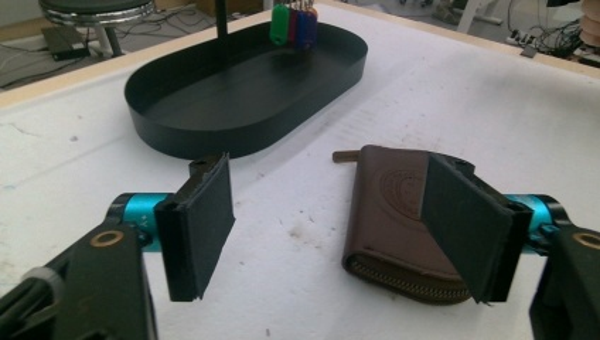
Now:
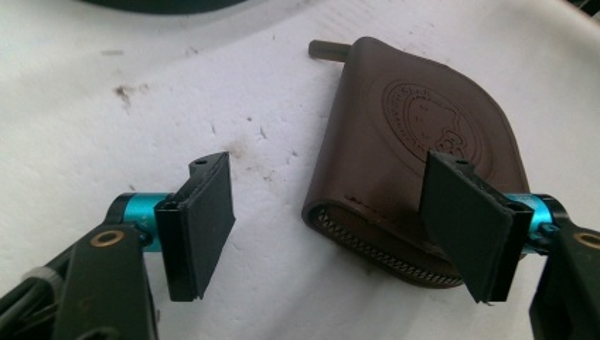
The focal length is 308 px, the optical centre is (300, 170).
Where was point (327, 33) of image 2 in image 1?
[344, 142]
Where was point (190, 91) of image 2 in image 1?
[263, 201]
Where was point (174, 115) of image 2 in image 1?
[257, 217]
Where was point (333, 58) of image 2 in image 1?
[349, 160]
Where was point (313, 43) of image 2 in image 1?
[334, 153]
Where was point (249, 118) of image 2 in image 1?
[301, 211]
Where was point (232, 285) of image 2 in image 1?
[306, 313]
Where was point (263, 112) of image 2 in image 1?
[309, 205]
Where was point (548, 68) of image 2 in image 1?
[533, 123]
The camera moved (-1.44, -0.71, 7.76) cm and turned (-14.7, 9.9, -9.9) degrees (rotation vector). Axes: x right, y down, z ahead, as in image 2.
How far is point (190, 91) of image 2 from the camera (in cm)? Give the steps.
Same point in image 1: (263, 201)
Lens distortion: small
Without the rotation = (263, 201) rotated by (14.7, -9.9, 9.9) degrees = (209, 109)
Parallax in x = 209 − 190 = 19 px
Pixels from centre = 209 − 300 = -91 px
Depth = (focal length × move right − pixels from centre × move ahead) / parallax = (308 × (-1.44) − (-91) × 7.76) / 19 = (-443.52 − (-706.16)) / 19 = 262.64 / 19 = 13.8 cm
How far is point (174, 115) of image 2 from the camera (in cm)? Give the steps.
Same point in image 1: (257, 217)
Lens distortion: small
Without the rotation = (257, 217) rotated by (14.7, -9.9, 9.9) degrees = (200, 125)
Parallax in x = 200 − 174 = 26 px
Pixels from centre = 200 − 300 = -100 px
Depth = (focal length × move right − pixels from centre × move ahead) / parallax = (308 × (-1.44) − (-100) × 7.76) / 26 = (-443.52 − (-776)) / 26 = 332.48 / 26 = 12.8 cm
